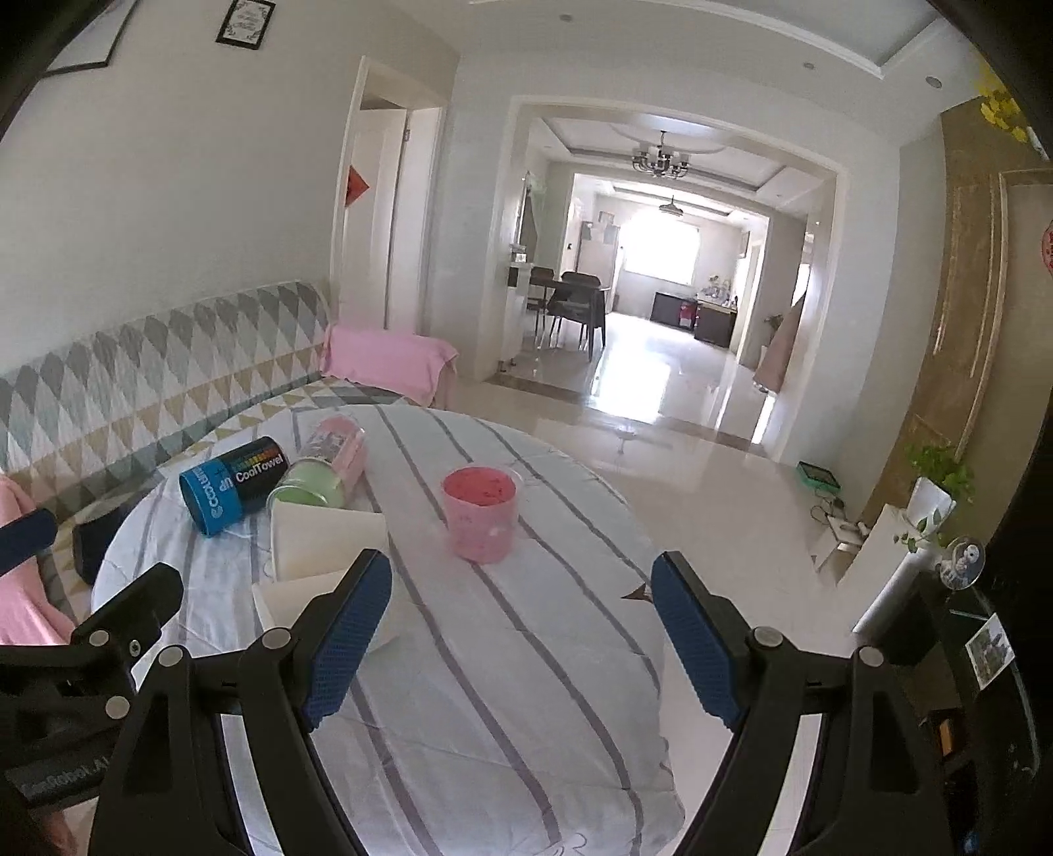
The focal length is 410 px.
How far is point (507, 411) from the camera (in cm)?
254.5
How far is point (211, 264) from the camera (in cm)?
112.1
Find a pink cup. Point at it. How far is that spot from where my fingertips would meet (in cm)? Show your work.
Where the fingertips would meet: pixel (523, 562), depth ~ 12.9 cm
Pink cup: pixel (480, 504), depth ~ 33.7 cm
Ahead = object depth - fingertip depth = 33.7 - 12.9 = 20.8 cm
Right of the fingertips ~ -3.4 cm
Down from the fingertips ~ 0.8 cm
Straight-line distance = sqrt(ahead**2 + right**2 + down**2) = sqrt(20.8**2 + (-3.4)**2 + 0.8**2) = 21.1 cm
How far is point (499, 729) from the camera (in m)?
0.207
